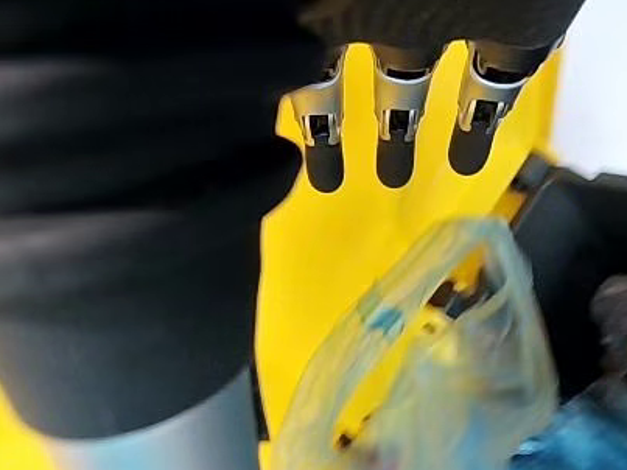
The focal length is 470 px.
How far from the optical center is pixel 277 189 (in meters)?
0.061

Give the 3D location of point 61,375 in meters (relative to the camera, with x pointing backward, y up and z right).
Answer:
(-0.059, -0.016, -0.028)

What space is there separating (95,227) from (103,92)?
14 mm

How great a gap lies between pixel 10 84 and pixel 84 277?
0.064 feet

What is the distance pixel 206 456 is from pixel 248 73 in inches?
2.00

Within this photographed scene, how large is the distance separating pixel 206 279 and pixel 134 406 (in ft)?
0.061

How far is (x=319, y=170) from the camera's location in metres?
0.167

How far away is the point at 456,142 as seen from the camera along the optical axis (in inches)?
6.46

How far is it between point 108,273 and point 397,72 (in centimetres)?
9.3

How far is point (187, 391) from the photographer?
0.064 meters

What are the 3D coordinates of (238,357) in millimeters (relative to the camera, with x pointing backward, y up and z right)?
(-66, -16, -10)

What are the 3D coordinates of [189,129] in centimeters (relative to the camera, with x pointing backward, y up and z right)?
(-5.2, 1.1, -1.3)

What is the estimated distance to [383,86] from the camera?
131 mm

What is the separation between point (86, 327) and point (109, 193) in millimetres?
16

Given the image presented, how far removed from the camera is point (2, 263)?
0.050 metres

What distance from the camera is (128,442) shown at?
0.064 metres

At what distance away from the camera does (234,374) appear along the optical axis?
0.067 metres

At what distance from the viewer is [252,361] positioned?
0.073 meters
